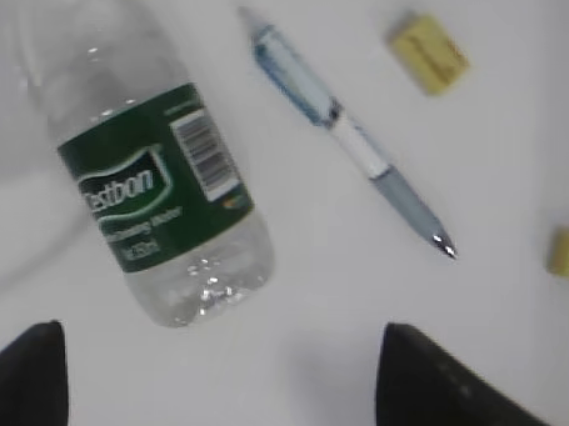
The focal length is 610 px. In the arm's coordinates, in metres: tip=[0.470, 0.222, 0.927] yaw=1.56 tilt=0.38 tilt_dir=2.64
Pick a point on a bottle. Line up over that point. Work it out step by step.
Bottle: at (134, 133)
Where the gripper would land: (163, 281)
Offset right in the picture ~ -0.012 m
Offset up in the picture ~ 0.052 m
Picture right, in the arm's axes = (cos(yaw), sin(yaw)) = (cos(1.56), sin(1.56)) = (0.011, 1.000)
Picture up, in the arm's axes = (-sin(yaw), cos(yaw)) = (-1.000, 0.011)
Move = offset right * picture right + offset up * picture up = -0.012 * (0.011, 1.000) + 0.052 * (-1.000, 0.011) = (-0.052, -0.011) m
Goal = tip + move = (0.470, 0.222) + (-0.052, -0.011) = (0.418, 0.211) m
Length of the move = sqrt((-0.052)**2 + (-0.011)**2) = 0.053 m
Lined up already (within 0.02 m)? 0.053 >= 0.02, so no
